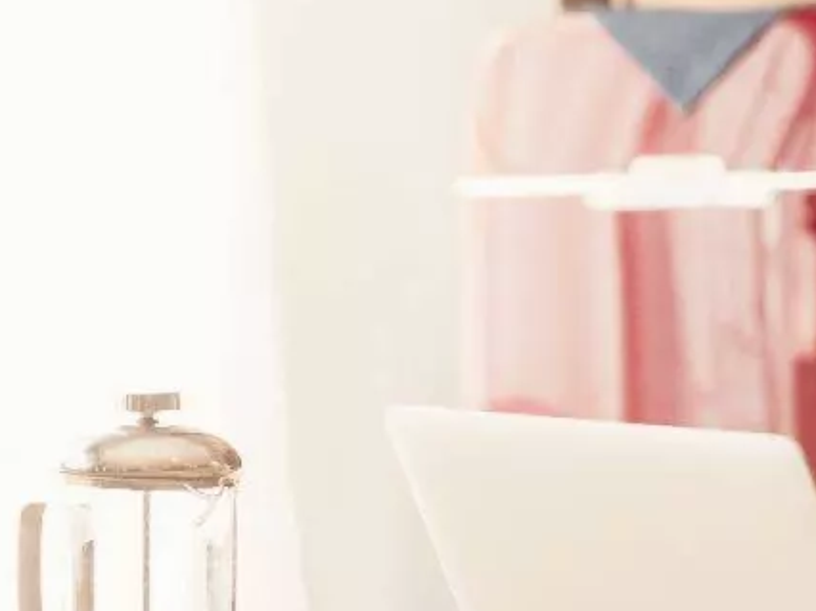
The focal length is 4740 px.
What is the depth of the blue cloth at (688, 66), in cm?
435.0
